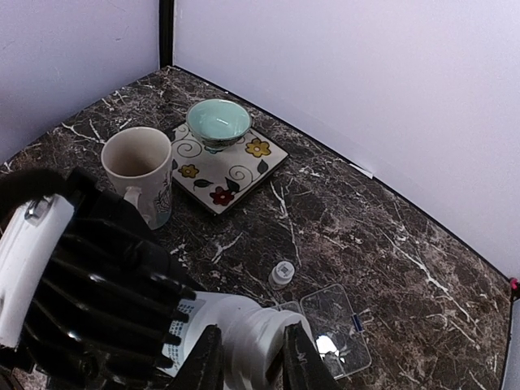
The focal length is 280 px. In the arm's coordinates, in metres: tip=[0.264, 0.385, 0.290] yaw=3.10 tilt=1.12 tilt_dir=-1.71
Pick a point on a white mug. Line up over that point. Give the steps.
White mug: pixel (136, 156)
Where the gripper would land: (253, 336)
Error right in the picture ≈ -0.133 m
Error up in the picture ≈ 0.250 m
Picture right, in the arm's axes = (cos(yaw), sin(yaw)) = (cos(3.10), sin(3.10)) = (-0.999, 0.042)
Picture up, in the arm's axes = (-sin(yaw), cos(yaw)) = (-0.042, -0.999)
Move = error right × picture right + error up × picture up = -0.133 × (-0.999, 0.042) + 0.250 × (-0.042, -0.999) = (0.122, -0.255) m
Target = tip + move = (0.264, 0.385) + (0.122, -0.255) = (0.386, 0.130) m
Distance to move = √(0.122² + (-0.255)²) = 0.283 m
Lined up to begin with (within 0.02 m)? 0.283 ≥ 0.02, so no
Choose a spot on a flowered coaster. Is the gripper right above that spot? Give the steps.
Flowered coaster: pixel (219, 178)
Where the gripper would land: (253, 336)
Error right in the picture ≈ -0.010 m
Error up in the picture ≈ 0.308 m
Picture right, in the arm's axes = (cos(yaw), sin(yaw)) = (cos(3.10), sin(3.10)) = (-0.999, 0.042)
Picture up, in the arm's axes = (-sin(yaw), cos(yaw)) = (-0.042, -0.999)
Move = error right × picture right + error up × picture up = -0.010 × (-0.999, 0.042) + 0.308 × (-0.042, -0.999) = (-0.003, -0.308) m
Target = tip + move = (0.264, 0.385) + (-0.003, -0.308) = (0.261, 0.077) m
Distance to move = √((-0.003)² + (-0.308)²) = 0.308 m
Lined up (within 0.02 m)? 0.308 ≥ 0.02, so no
